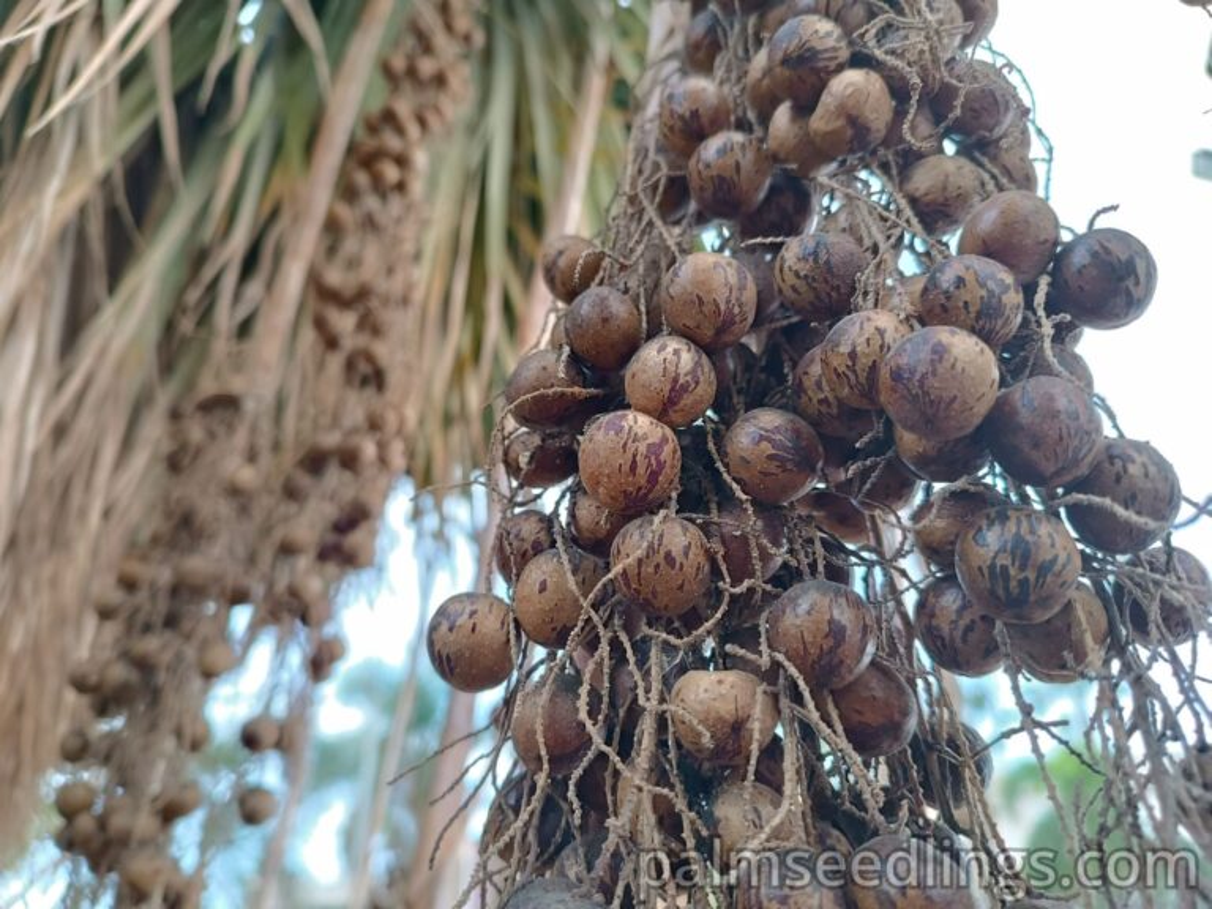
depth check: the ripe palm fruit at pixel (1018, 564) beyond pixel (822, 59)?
No
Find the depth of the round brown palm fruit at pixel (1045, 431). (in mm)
277mm
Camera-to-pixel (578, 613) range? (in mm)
291mm
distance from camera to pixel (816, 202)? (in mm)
340mm
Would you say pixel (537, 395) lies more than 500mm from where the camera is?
No
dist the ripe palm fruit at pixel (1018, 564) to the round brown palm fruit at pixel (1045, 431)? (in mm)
23mm
